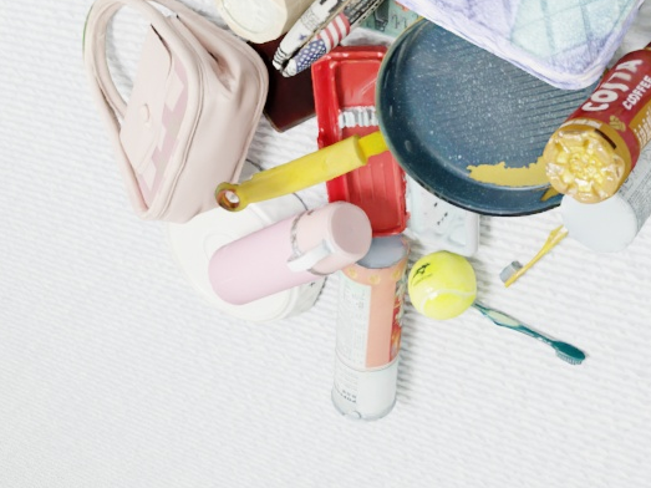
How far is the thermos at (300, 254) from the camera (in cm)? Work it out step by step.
Edge pixels: (209, 282), (370, 223)
Real span across the view ≈ 16.4 cm
Span in the image = sqrt((370 - 209)^2 + (282 - 223)^2) = 171 px
Focal length ≈ 1140 px
Depth = focal length * real span / span in the image = 1140 * 16.4 / 171 = 109.3 cm
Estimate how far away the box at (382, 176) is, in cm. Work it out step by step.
Edge pixels: (348, 45), (465, 256)
Real span across the view ≈ 22.0 cm
Span in the image = sqrt((465 - 348)^2 + (256 - 45)^2) = 241 px
Depth = focal length * real span / span in the image = 1140 * 22.0 / 241 = 104.1 cm
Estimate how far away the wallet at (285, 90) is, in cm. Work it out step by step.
Edge pixels: (276, 39), (293, 127)
Real span across the view ≈ 8.5 cm
Span in the image = sqrt((293 - 276)^2 + (127 - 39)^2) = 90 px
Depth = focal length * real span / span in the image = 1140 * 8.5 / 90 = 107.7 cm
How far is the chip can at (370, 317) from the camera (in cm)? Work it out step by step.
Edge pixels: (375, 237), (359, 419)
Real span across the view ≈ 18.6 cm
Span in the image = sqrt((375 - 359)^2 + (419 - 237)^2) = 183 px
Depth = focal length * real span / span in the image = 1140 * 18.6 / 183 = 115.9 cm
